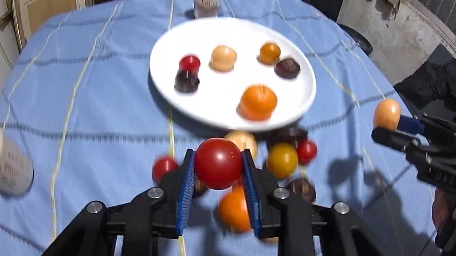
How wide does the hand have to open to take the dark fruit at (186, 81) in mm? 31 mm, roughly.
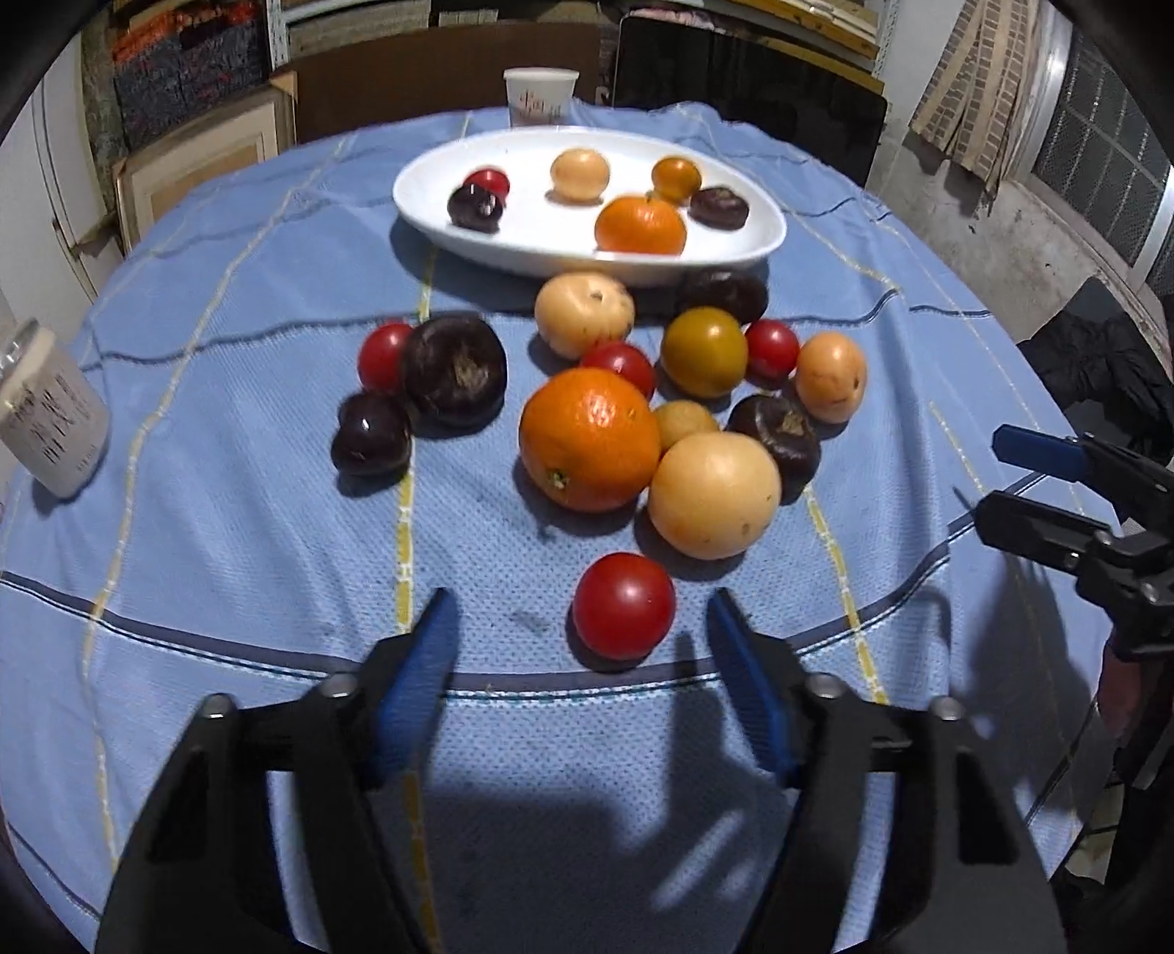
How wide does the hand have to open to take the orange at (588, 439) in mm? 42 mm, roughly.
